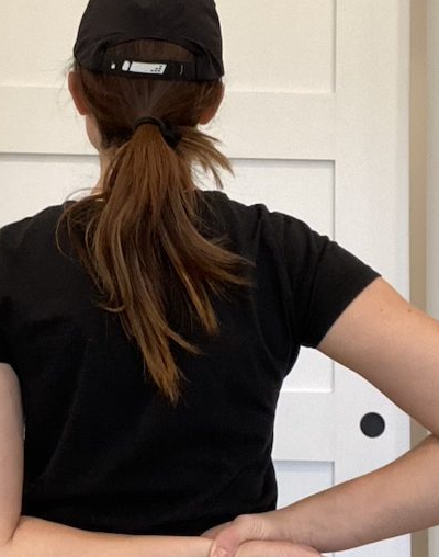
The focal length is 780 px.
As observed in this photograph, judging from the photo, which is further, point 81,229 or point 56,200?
point 56,200

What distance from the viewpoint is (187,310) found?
25.9 inches

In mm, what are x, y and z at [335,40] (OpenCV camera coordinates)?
(253, -522, 1707)

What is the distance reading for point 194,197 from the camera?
691mm

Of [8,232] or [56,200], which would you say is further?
[56,200]

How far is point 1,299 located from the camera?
0.64 m

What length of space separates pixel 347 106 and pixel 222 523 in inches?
47.7

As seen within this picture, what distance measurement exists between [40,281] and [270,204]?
3.57 ft

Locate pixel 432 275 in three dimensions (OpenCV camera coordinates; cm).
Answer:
(45, -1, 165)

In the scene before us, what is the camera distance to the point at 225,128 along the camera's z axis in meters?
1.68

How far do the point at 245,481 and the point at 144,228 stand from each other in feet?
0.79

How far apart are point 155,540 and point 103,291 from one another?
207mm

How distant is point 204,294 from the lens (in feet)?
2.14

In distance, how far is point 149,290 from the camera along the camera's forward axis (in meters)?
0.65

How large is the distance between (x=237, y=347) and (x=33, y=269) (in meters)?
0.18

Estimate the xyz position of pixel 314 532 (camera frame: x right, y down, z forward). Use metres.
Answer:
(0.08, 0.22, 0.68)

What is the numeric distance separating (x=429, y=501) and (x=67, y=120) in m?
1.24

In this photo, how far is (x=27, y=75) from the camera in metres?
1.69

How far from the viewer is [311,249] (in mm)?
685

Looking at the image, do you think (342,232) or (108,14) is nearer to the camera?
(108,14)

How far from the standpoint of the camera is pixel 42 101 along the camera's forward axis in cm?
168
